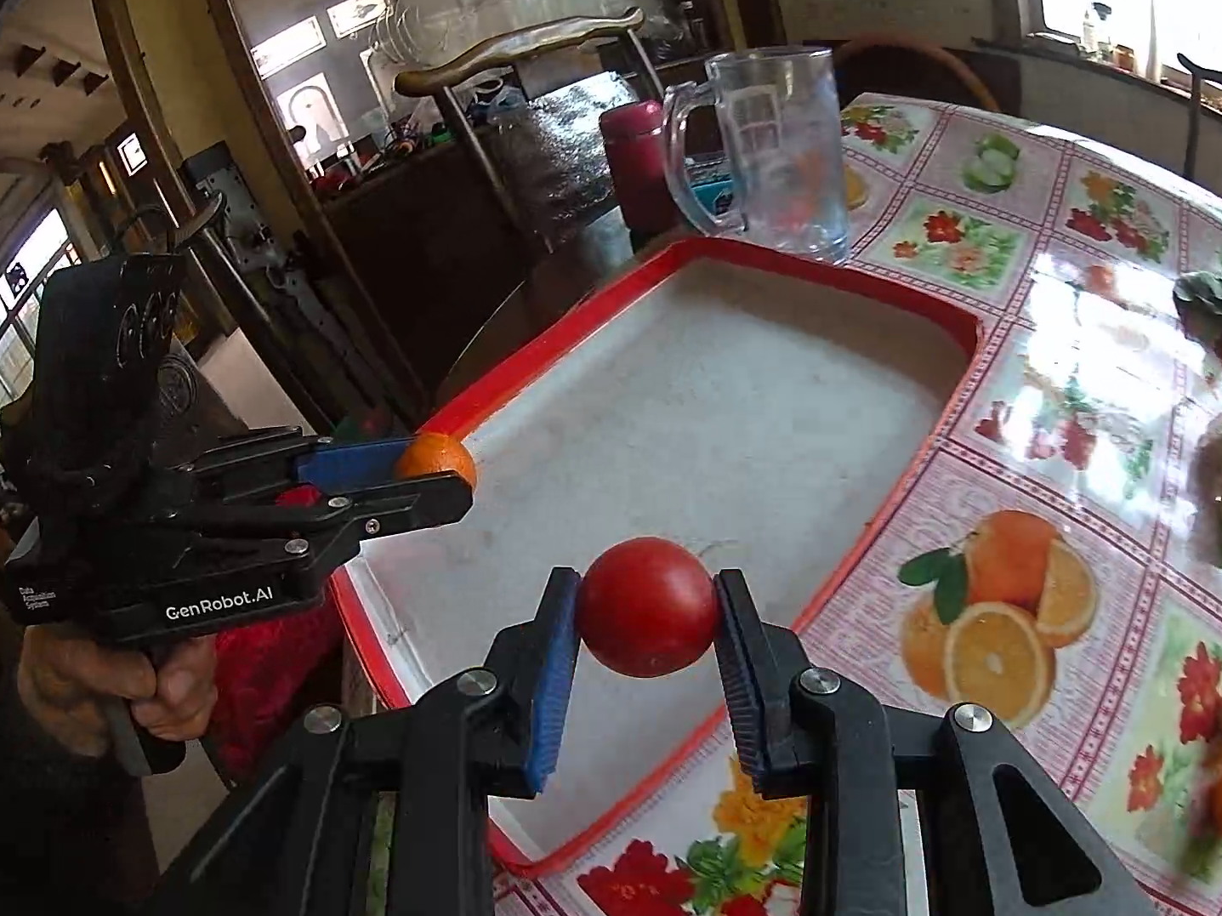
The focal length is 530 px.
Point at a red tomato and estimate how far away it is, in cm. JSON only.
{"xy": [645, 598], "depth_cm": 10.1}
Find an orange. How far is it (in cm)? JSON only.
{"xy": [1000, 667], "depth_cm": 13.9}
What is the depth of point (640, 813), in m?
0.14
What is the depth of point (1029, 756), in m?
0.05
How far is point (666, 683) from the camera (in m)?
0.17
